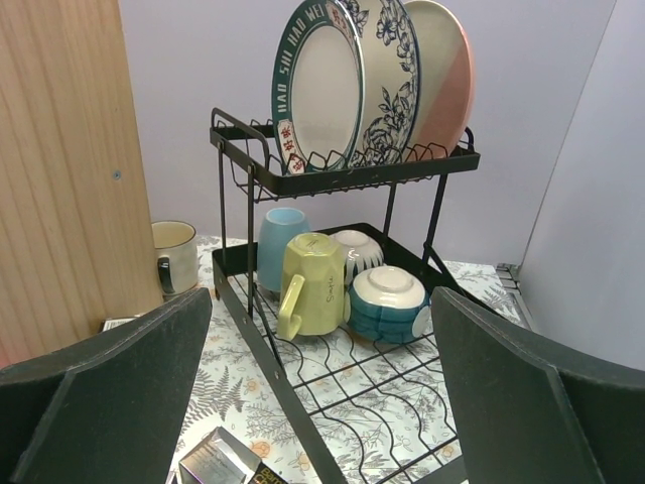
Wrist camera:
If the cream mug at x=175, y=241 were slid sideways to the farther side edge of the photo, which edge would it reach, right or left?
Right.
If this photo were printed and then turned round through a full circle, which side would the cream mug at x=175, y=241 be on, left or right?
Left.
